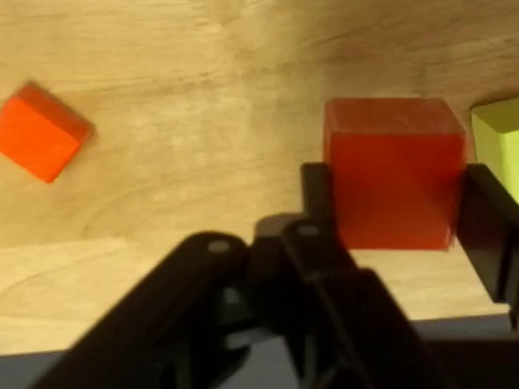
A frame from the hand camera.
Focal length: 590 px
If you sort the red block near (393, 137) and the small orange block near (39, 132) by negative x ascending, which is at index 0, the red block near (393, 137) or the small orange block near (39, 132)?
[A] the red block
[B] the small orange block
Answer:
A
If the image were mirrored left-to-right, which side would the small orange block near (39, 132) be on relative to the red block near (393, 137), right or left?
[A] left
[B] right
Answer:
B
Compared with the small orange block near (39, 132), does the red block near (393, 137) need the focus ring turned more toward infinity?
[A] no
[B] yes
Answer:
A
